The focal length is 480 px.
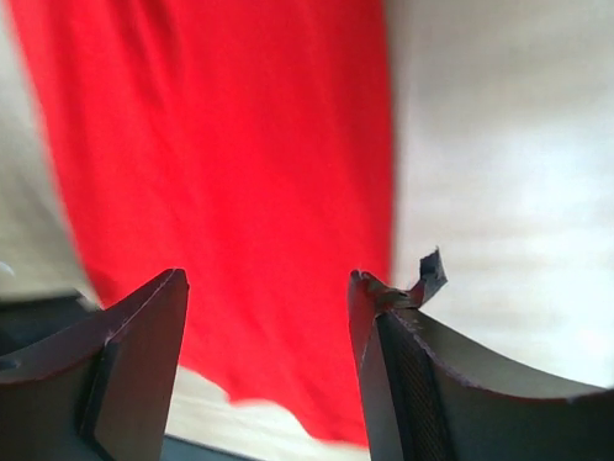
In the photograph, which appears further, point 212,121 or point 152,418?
point 212,121

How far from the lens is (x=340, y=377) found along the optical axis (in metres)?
0.294

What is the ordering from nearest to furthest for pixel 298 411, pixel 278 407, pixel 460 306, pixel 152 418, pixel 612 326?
1. pixel 152 418
2. pixel 612 326
3. pixel 460 306
4. pixel 298 411
5. pixel 278 407

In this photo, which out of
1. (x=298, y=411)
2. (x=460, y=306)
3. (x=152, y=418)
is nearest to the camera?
(x=152, y=418)

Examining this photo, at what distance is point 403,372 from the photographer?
0.095 meters

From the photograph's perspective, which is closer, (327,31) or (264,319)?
(327,31)

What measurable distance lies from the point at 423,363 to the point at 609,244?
0.139m

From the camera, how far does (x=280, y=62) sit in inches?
7.74

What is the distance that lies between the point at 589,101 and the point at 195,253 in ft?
0.684

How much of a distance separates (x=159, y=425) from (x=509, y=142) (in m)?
0.151

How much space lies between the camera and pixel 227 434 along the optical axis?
1.425 ft

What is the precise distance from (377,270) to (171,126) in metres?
0.125

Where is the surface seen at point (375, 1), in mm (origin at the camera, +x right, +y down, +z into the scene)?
(24, -81, 171)

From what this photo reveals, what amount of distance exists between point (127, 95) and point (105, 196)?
79 mm

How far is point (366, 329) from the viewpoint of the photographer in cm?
13.2

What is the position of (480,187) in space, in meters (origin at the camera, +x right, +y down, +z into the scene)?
(0.068, -0.017, 0.196)

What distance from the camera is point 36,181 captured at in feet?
1.136

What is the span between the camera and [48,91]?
269 mm

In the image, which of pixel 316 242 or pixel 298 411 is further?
pixel 298 411

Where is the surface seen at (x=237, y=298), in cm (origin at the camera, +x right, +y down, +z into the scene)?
(-4.3, 4.1, 29.2)

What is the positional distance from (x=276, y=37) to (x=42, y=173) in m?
0.234

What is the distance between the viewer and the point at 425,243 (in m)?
0.222

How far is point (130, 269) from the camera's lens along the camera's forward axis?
33.8 centimetres
